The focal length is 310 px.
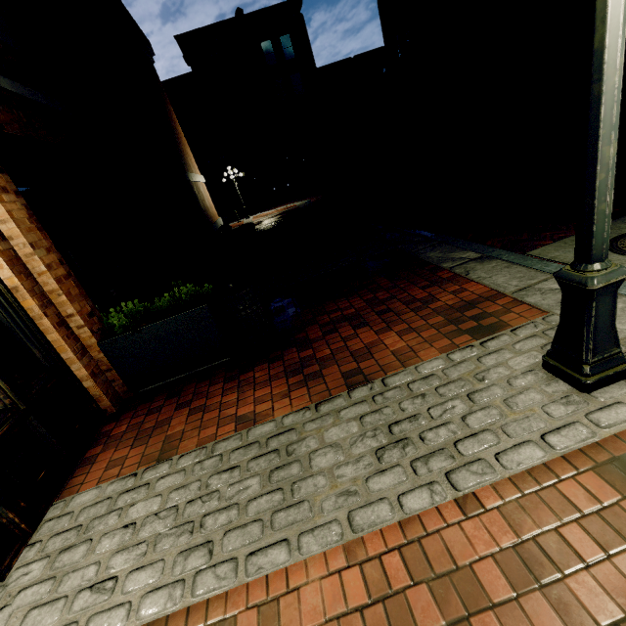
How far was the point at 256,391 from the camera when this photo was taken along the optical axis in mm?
3512

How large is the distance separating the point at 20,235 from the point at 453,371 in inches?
185

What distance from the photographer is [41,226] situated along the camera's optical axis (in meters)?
3.99

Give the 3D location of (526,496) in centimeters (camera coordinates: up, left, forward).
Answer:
(-106, -123, 181)

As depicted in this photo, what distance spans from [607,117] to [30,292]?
5.06 meters

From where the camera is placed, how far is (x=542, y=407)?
2242 millimetres

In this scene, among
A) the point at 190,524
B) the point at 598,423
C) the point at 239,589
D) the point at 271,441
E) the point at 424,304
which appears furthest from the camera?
the point at 424,304

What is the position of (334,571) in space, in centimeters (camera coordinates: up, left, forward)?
(-146, -12, 177)

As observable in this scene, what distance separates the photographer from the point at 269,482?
7.81ft

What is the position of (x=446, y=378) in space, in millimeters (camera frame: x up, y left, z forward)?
(-578, -1187, 2783)

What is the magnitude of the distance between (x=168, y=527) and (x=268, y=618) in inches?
40.9

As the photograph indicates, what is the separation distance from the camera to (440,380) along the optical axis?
2.77m

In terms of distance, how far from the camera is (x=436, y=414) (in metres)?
2.47

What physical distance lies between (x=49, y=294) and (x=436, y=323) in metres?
4.55

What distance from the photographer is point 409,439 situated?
2.34 metres

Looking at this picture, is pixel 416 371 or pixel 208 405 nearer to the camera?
pixel 416 371

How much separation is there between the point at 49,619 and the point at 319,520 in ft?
5.95

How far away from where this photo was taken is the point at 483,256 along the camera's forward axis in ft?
15.7

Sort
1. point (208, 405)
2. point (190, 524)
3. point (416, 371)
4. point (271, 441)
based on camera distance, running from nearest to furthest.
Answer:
point (190, 524), point (271, 441), point (416, 371), point (208, 405)

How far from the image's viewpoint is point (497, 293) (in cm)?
380

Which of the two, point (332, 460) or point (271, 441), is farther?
point (271, 441)

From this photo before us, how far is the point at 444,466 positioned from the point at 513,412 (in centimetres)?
68

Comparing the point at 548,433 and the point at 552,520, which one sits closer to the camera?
the point at 552,520
